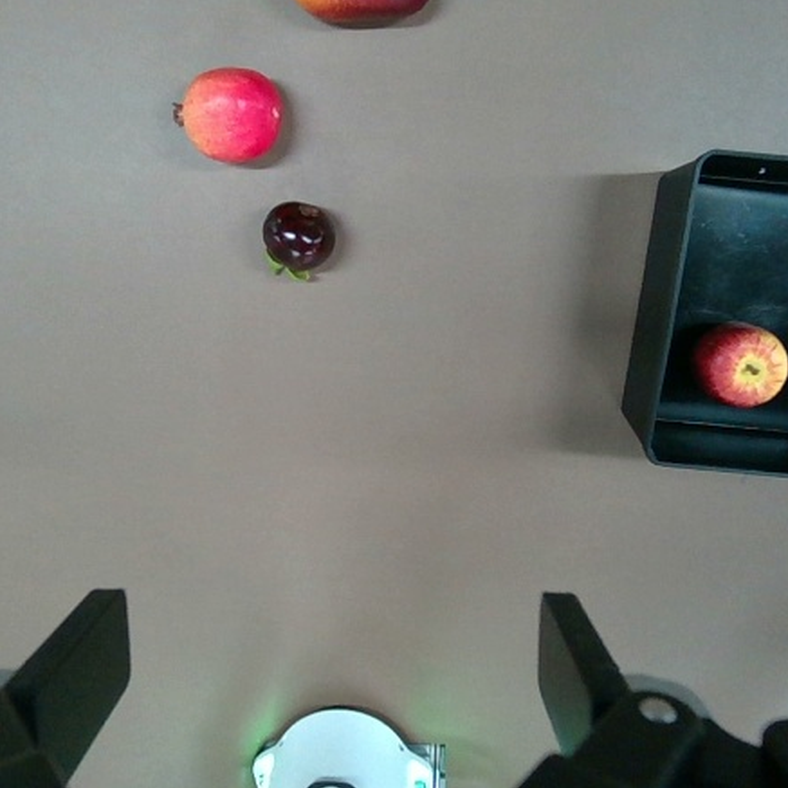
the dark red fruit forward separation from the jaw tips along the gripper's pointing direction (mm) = 424
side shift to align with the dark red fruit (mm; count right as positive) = -57
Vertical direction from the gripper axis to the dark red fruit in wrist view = up
